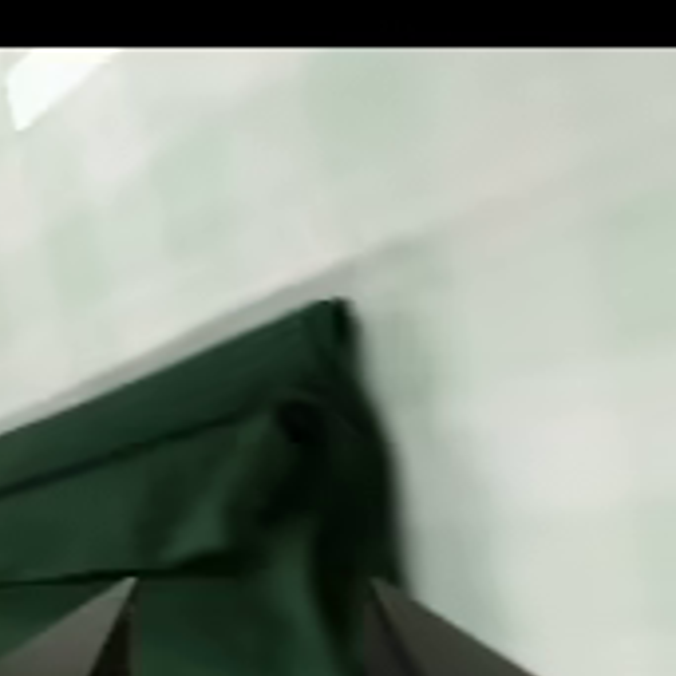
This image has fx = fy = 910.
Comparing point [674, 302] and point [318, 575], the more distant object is point [318, 575].
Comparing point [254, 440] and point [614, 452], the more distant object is point [254, 440].
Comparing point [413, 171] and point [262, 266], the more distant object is point [262, 266].
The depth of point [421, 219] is 28.6 centimetres.
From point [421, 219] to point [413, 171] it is 1.4 centimetres.
